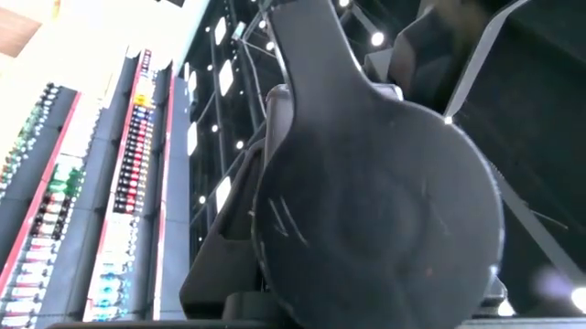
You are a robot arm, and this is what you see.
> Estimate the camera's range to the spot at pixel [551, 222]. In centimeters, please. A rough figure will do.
194 cm
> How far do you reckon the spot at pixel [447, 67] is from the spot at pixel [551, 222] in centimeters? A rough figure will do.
244 cm
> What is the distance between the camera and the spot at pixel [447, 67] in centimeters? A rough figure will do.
17 cm
